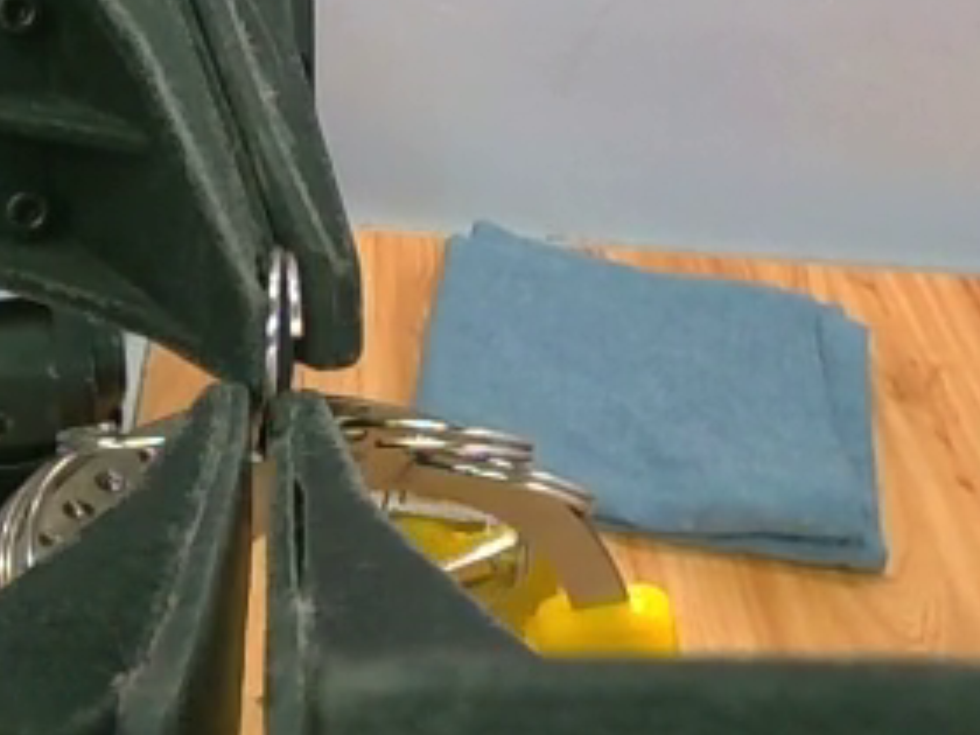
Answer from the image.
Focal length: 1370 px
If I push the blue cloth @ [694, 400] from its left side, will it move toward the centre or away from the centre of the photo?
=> away from the centre
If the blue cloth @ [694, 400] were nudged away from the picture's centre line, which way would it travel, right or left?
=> right
